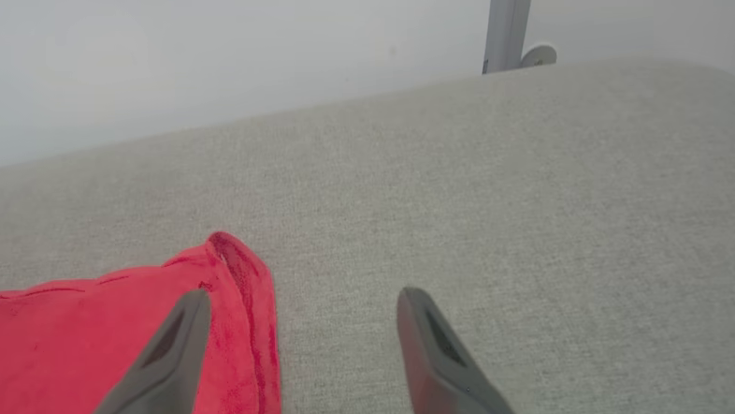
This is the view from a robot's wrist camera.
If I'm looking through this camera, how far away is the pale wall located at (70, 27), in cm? 43.4 centimetres
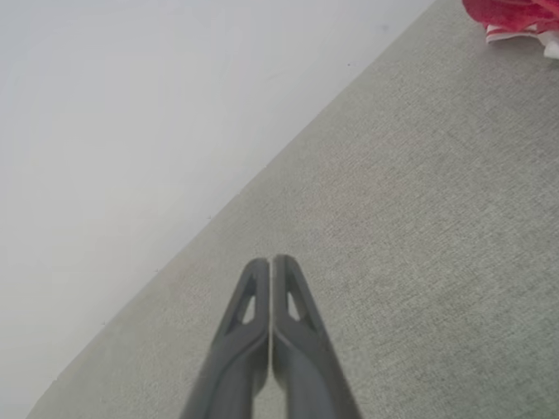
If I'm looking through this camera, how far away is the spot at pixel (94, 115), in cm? 55.3 centimetres
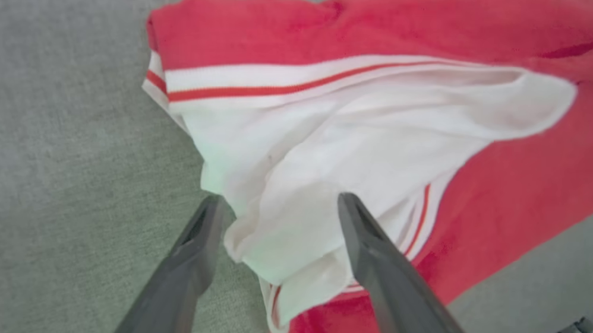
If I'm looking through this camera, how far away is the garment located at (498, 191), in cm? 18.4 centimetres
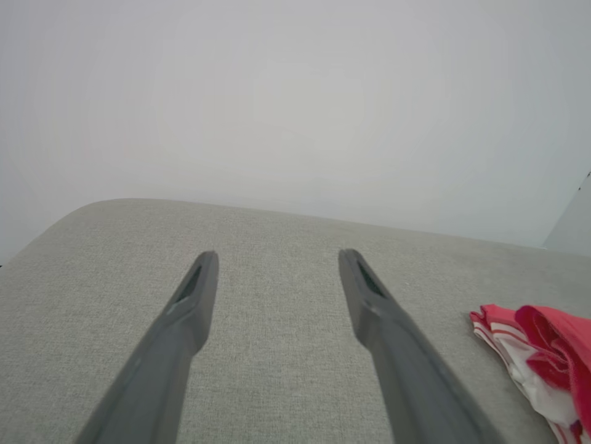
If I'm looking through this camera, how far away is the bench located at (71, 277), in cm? 30.1 centimetres
